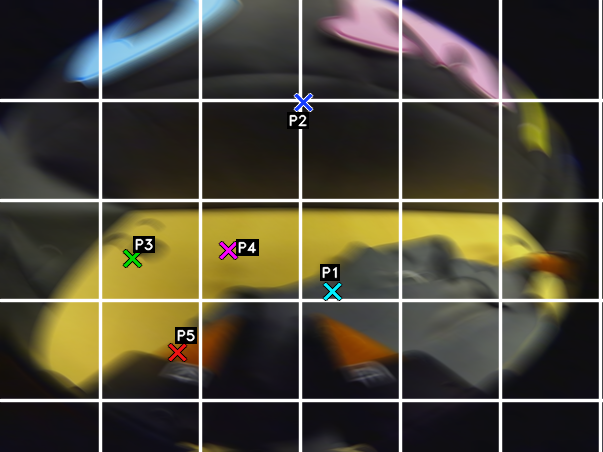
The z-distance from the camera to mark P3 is 244 millimeters.
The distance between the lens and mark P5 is 68 millimeters.
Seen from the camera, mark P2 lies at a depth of 198 millimeters.
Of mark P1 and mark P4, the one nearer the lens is mark P1.
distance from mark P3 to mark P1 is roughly 319 millimeters
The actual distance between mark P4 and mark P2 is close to 250 millimeters.
